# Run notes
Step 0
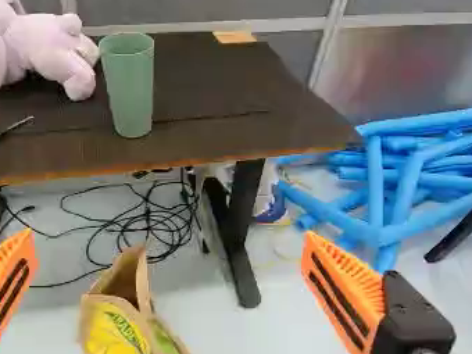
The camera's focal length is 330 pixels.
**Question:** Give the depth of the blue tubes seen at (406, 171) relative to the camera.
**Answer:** Looks like 1.43 m.

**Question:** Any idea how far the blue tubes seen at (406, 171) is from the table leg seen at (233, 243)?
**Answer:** My estimate is 0.74 m.

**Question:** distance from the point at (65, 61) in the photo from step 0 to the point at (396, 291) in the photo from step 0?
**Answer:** The distance is about 0.66 m.

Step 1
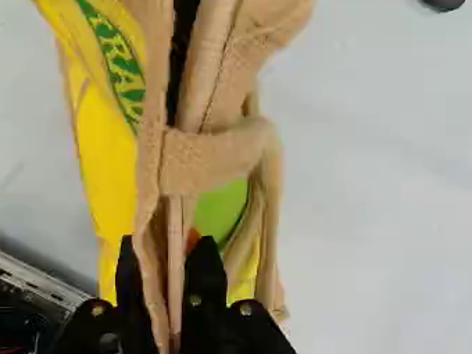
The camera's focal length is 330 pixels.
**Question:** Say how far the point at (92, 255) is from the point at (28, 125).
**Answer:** Roughly 0.28 m in a straight line.

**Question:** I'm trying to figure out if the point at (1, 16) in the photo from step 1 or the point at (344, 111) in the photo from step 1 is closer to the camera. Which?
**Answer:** Going with the point at (1, 16) in the photo from step 1.

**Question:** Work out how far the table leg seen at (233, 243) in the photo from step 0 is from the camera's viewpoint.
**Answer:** Somewhere near 1.17 m.

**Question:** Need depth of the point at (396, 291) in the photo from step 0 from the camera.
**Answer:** I'd estimate 0.14 m.

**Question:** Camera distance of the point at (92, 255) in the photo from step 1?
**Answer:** 0.63 m, roughly.

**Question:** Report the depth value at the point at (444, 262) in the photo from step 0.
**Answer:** The depth is 1.35 m.

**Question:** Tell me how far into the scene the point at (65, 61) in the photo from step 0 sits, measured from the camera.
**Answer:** Maybe 0.60 m.

